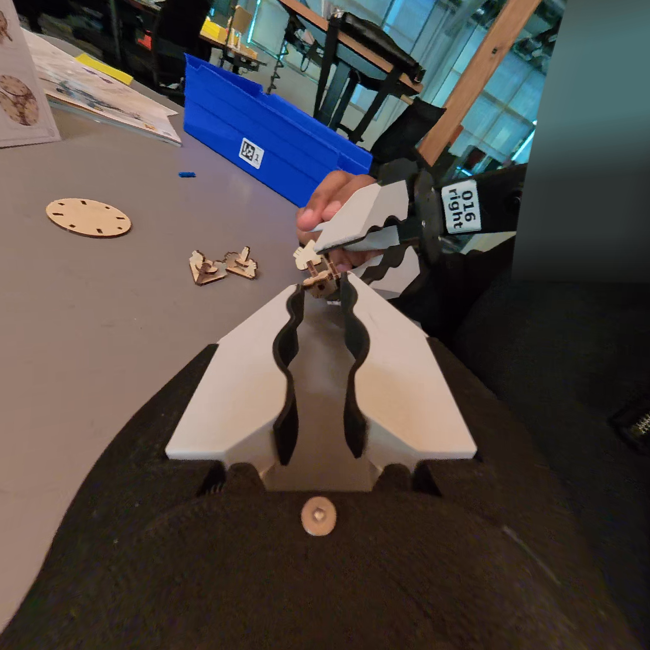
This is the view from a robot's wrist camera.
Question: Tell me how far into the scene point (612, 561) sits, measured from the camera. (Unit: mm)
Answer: That's 149 mm.

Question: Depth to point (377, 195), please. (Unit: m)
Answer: About 0.170 m.

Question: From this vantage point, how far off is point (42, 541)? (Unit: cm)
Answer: Its depth is about 11.0 cm.

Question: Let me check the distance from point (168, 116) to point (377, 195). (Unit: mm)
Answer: roughly 536 mm

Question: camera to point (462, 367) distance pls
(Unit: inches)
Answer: The depth is 3.4 in.

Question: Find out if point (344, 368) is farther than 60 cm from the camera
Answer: no

